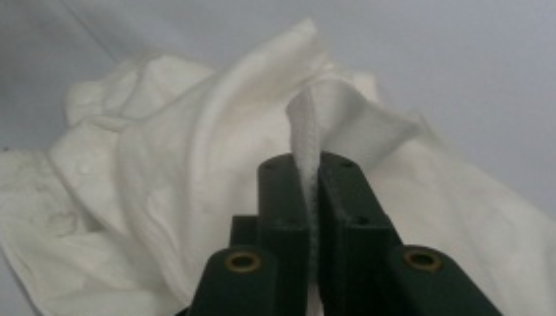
1. Does the gap between the lens and the cloth at (306, 139) exceed 20 cm? (yes/no)
No
2. Let me know how far beyond the surface at (133, 149) the surface at (426, 102) sits along the viewing direction. Round it.
Around 7 cm, I think.
3. Say how far the surface at (426, 102) is from the cloth at (306, 139). Round it.
approx 14 cm
4. What's the depth to the surface at (239, 133)? Round it.
Roughly 17 cm.
5. farther from camera: the surface at (165, 133) or the surface at (383, 266)?
The surface at (165, 133) is more distant.
6. Give me the range from the camera to the surface at (377, 137). Round it.
Its depth is about 16 cm.
7. Estimate how far from the lens the surface at (231, 100) is. Round it.
17 cm or so.
8. If I drew a straight line from the surface at (165, 133) to the surface at (231, 100), how long would it be? Round it.
Somewhere around 3 cm.
